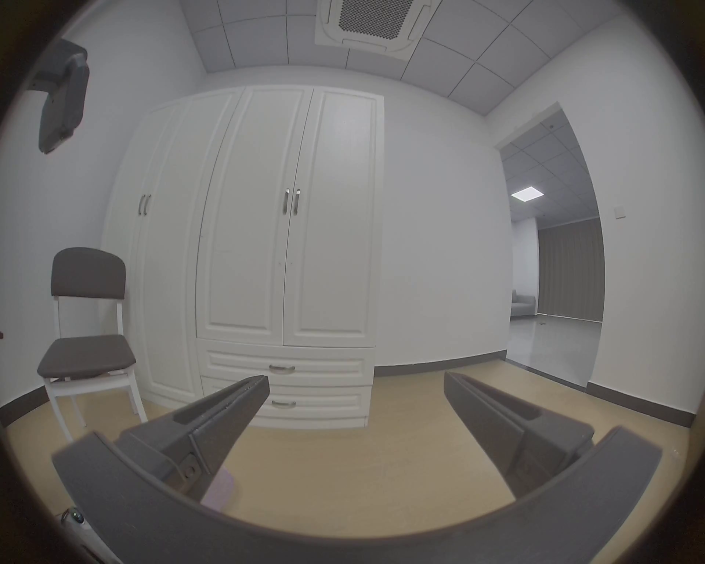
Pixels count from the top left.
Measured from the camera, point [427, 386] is 125.7 cm away.
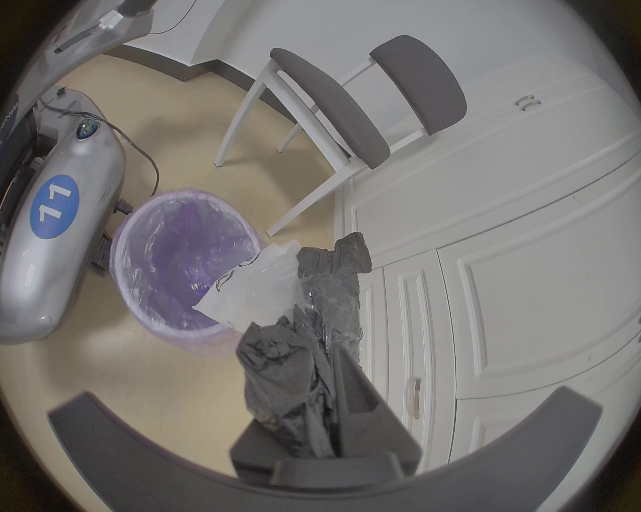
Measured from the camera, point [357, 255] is 10.9 cm away.
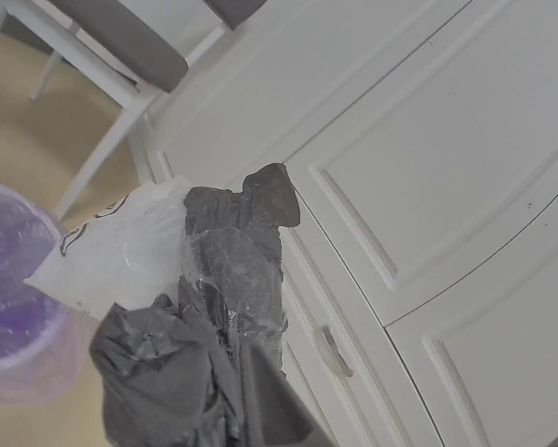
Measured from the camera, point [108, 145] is 41.9 cm away.
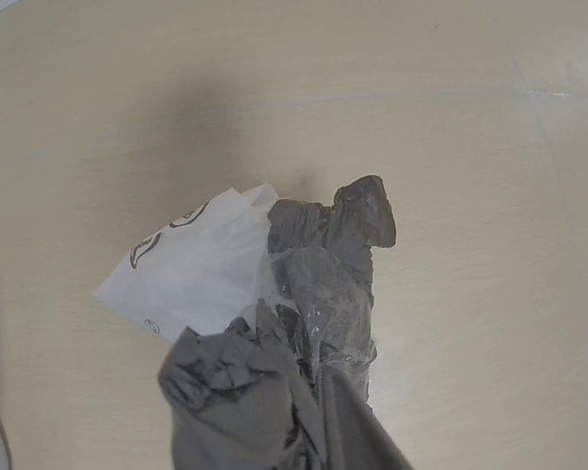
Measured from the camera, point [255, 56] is 22.5 cm away.
